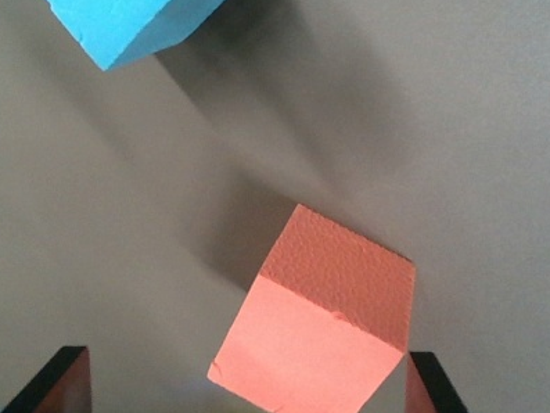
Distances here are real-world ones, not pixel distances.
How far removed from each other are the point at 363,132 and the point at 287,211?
0.173ft

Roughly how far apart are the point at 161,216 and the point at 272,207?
6.0cm

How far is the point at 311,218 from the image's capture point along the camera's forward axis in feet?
0.782

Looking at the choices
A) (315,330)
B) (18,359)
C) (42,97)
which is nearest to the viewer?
(315,330)

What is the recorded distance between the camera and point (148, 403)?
1.106ft

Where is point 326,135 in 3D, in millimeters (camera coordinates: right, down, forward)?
(22, -30, 225)

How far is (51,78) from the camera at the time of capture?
9.92 inches

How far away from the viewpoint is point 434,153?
0.214 metres

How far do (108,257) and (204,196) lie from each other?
74 mm

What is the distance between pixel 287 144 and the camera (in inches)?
9.14

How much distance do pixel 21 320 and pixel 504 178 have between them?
29.1 cm

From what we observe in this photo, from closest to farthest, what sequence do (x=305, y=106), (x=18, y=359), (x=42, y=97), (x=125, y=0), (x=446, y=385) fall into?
1. (x=446, y=385)
2. (x=125, y=0)
3. (x=305, y=106)
4. (x=42, y=97)
5. (x=18, y=359)

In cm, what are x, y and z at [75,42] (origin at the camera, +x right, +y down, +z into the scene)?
(-9.0, -7.5, 24.0)

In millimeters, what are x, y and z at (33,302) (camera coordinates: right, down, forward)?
(-145, 58, 327)

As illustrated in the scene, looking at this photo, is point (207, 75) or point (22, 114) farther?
point (22, 114)

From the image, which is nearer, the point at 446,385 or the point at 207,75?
the point at 446,385

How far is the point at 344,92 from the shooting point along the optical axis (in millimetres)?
214

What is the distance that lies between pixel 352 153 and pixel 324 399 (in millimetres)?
99

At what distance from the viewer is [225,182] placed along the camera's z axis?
0.819 feet

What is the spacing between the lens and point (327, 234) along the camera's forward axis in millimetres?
232

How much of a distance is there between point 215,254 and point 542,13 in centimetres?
17.7

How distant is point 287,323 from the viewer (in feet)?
0.662

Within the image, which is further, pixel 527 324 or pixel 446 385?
pixel 527 324
